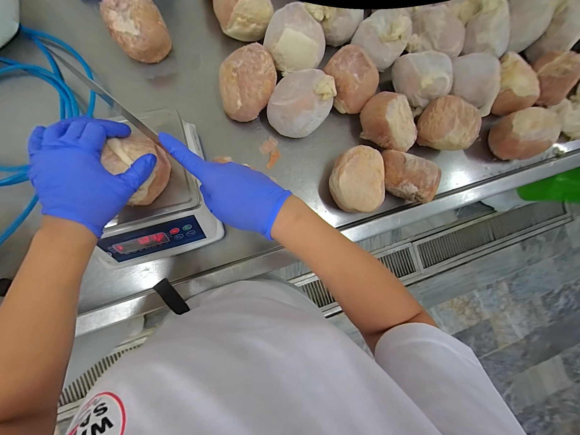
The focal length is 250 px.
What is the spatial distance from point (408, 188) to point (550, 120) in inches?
16.93

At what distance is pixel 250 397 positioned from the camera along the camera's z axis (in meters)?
0.186

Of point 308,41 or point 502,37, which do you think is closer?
point 308,41

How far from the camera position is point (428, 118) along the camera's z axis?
56.8 cm

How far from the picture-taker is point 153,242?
0.454 meters

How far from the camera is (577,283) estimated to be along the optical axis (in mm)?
1659

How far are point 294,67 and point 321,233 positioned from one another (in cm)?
44.2

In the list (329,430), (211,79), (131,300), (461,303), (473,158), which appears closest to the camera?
(329,430)

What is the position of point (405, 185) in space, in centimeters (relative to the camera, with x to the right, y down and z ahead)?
(24.3, -6.7, 51.6)

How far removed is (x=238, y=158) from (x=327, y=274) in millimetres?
387

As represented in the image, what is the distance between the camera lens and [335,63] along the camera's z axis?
54.3cm

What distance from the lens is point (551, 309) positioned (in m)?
1.620

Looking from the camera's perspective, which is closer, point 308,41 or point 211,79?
point 308,41

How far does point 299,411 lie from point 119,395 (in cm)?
14.0

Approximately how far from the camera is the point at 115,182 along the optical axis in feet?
0.931

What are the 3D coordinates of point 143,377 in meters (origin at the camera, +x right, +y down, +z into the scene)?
(-0.121, 0.132, 0.203)

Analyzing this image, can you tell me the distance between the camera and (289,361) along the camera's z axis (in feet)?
0.729

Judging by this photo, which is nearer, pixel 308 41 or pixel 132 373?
pixel 132 373

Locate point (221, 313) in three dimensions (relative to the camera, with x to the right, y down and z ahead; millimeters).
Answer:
(-88, 125, 318)

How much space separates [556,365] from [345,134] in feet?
6.811

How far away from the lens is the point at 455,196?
1.921ft

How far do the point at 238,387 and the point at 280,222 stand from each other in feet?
0.486

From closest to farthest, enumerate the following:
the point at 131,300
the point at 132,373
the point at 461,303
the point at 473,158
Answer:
the point at 132,373
the point at 131,300
the point at 473,158
the point at 461,303
